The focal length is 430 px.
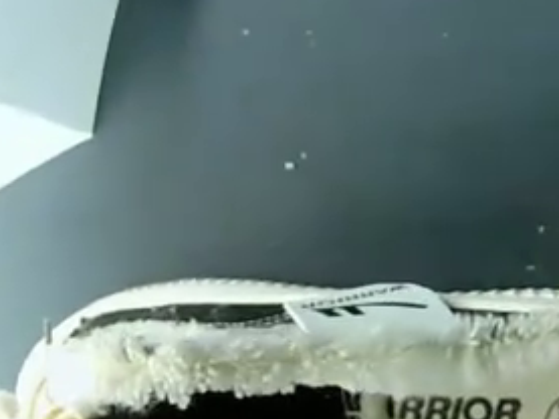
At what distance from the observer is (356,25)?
172 millimetres

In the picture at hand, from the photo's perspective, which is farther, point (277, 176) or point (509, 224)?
point (277, 176)

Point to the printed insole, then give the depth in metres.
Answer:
[517, 415], 0.093 metres

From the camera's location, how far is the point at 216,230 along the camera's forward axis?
7.17 inches

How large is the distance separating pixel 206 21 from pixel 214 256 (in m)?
0.13

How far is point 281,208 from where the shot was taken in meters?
0.17

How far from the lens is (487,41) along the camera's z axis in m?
0.14

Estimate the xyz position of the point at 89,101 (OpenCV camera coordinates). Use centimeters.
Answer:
(-11.8, -7.2, 24.5)

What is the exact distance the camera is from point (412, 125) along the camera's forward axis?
0.493 feet

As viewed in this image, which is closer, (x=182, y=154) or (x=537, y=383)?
(x=537, y=383)

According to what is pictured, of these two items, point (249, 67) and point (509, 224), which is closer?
point (509, 224)

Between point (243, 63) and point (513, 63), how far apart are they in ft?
0.39

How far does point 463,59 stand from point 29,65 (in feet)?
0.72

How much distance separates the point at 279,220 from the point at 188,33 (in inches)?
5.06

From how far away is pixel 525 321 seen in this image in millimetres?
71

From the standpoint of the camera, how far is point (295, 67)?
0.18 metres

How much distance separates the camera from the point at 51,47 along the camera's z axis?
22.1 centimetres

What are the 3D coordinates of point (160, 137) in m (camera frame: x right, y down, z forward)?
(-0.061, -0.038, 0.213)
